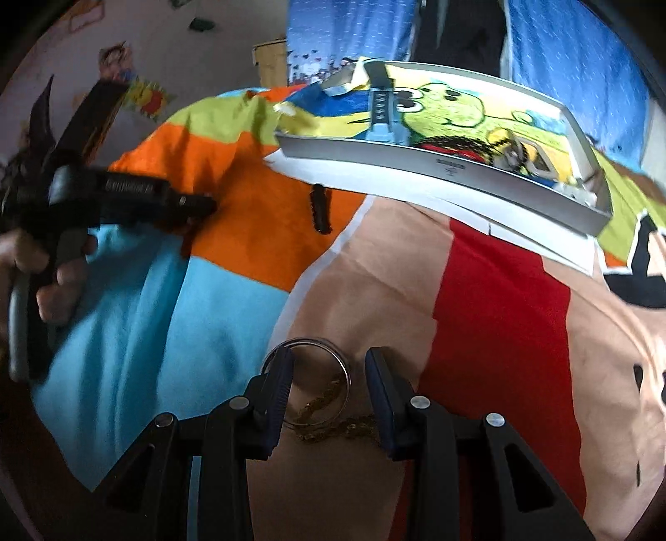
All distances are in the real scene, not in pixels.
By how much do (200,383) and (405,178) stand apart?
8.54 inches

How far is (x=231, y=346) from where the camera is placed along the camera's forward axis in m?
0.127

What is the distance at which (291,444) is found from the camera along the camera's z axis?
0.332 ft

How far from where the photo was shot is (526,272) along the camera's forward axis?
158mm

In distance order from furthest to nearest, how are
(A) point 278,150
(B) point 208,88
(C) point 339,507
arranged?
(B) point 208,88 → (A) point 278,150 → (C) point 339,507

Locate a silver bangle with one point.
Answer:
[314,381]

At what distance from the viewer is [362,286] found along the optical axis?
0.515 ft

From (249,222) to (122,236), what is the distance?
5.25 inches

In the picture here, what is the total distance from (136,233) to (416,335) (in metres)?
0.243

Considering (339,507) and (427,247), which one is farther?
(427,247)

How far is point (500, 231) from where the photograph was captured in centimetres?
18.0

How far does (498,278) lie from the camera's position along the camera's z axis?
16.1 cm

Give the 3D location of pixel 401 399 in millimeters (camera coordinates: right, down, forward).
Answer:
(26, 39, 83)

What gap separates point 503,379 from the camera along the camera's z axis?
0.117 meters

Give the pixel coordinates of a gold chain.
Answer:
[347,428]

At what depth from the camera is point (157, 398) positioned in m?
0.108

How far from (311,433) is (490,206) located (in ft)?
0.702

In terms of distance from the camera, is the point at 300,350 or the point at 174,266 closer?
the point at 300,350

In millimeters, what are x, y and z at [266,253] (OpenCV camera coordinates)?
(-40, -23, 161)
